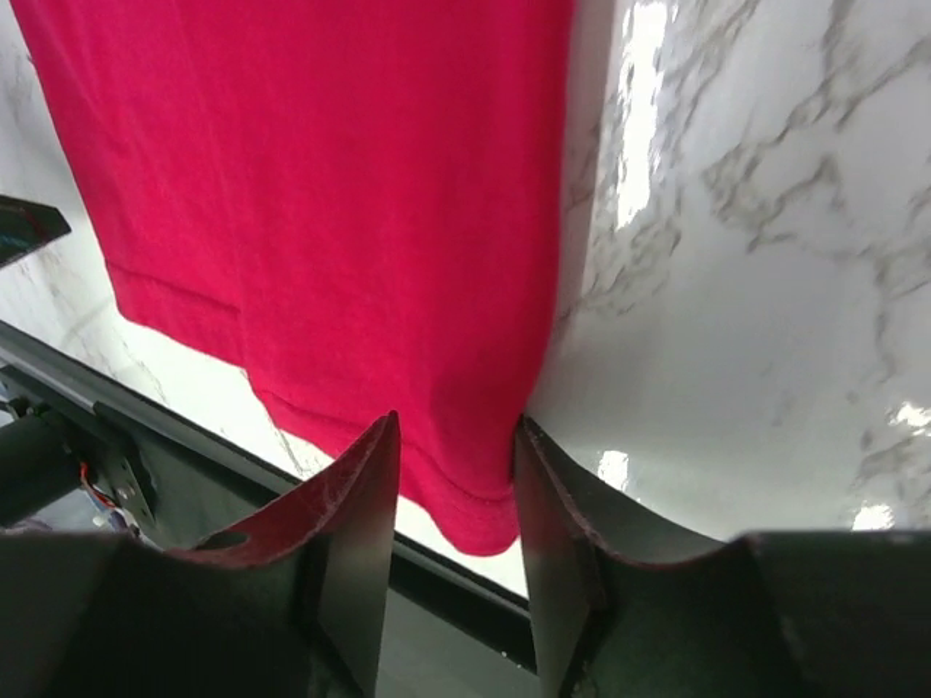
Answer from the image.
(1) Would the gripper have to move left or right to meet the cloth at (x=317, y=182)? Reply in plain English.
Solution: To center on the cloth at (x=317, y=182), the arm must translate left.
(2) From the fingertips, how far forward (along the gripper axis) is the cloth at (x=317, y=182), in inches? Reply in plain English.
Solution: The approach depth from the fingertips to the cloth at (x=317, y=182) is about 2.0 inches.
